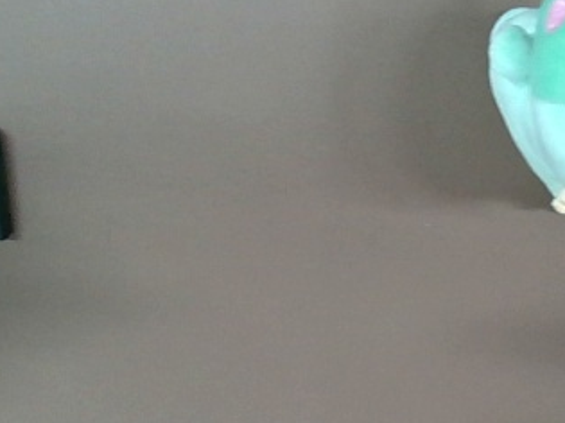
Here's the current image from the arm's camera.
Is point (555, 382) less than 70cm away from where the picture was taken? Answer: yep
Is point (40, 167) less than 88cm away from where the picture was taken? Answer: yep
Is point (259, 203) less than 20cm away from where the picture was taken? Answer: nope
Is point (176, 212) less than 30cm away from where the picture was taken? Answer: nope
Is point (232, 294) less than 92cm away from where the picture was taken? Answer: yep
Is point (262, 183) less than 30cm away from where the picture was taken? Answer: nope
